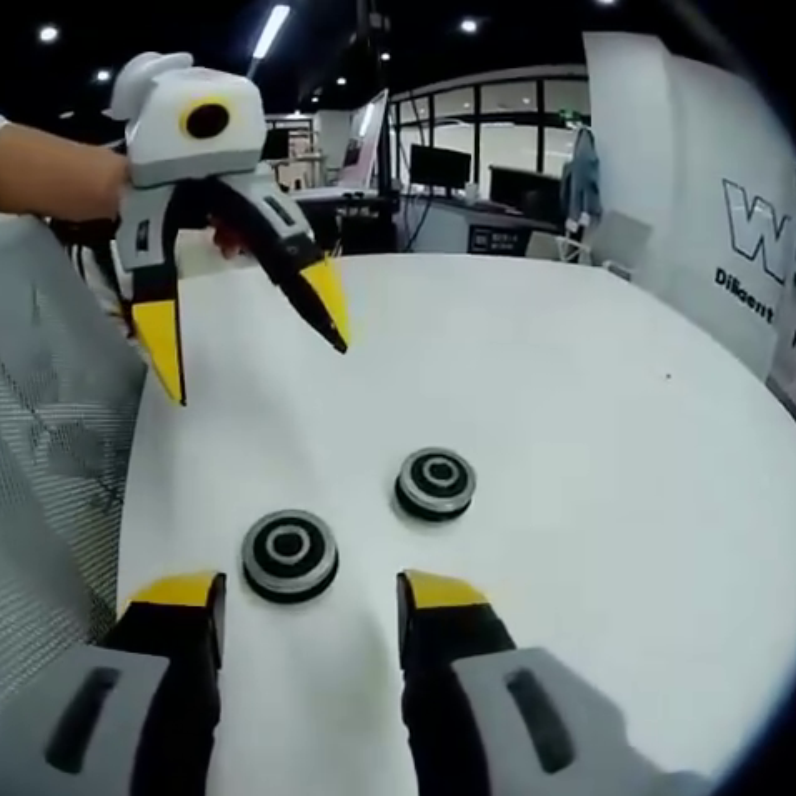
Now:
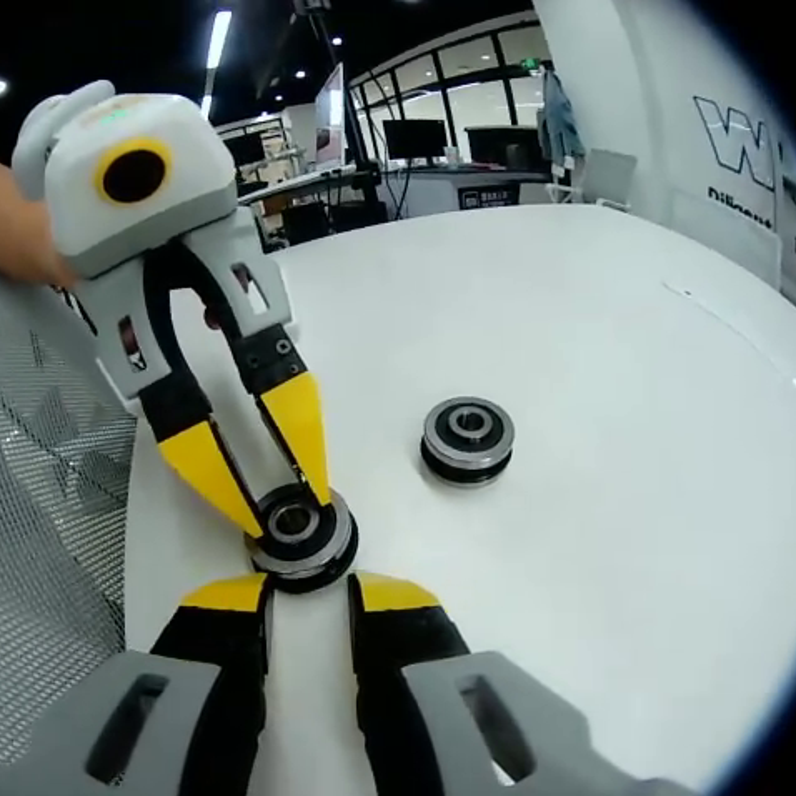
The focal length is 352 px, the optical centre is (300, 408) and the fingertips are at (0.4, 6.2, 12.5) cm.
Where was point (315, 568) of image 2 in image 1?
[298, 586]
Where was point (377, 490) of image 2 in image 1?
[353, 515]
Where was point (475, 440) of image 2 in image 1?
[442, 487]
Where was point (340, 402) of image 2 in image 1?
[330, 430]
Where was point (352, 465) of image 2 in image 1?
[334, 490]
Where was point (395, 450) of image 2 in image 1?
[372, 482]
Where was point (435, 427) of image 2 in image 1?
[410, 470]
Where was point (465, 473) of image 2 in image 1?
[429, 513]
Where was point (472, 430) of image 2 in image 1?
[441, 478]
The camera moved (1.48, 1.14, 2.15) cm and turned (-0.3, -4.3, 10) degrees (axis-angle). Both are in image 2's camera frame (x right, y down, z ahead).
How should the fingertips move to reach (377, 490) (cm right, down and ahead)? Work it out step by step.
Same point in image 1: (353, 515)
Lens distortion: small
With the camera's turn undone = (353, 515) rotated by (0.3, 4.3, -10) degrees = (398, 501)
Parallax in x = 398 - 377 = 21 px
Pixels from centre = 398 - 300 = 98 px
Depth = (focal length * move right - pixels from centre * move ahead) / parallax = (352 * 1.48 - 98 * 2.15) / 21 = (520.96 - 210.7) / 21 = 310.26 / 21 = 14.8 cm
Right of the camera ≈ 3.3 cm
Down from the camera ≈ 3.6 cm
From the fingertips = (right, down, depth) - fingertips = (3.3, 3.6, 14.8) - (0.4, 6.2, 12.5) = (2.9, -2.6, 2.3) cm
Would the fingertips close on that exact spot? no
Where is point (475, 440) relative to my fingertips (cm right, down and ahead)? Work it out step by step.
Same point in image 1: (442, 487)
Lens distortion: too large to triangulate
Estimated depth ≈ 13.3 cm
Right of the camera ≈ 7.2 cm
Down from the camera ≈ 1.3 cm
From the fingertips = (right, down, depth) - fingertips = (7.2, 1.3, 13.3) - (0.4, 6.2, 12.5) = (6.8, -4.9, 0.8) cm
Would the fingertips close on that exact spot? no
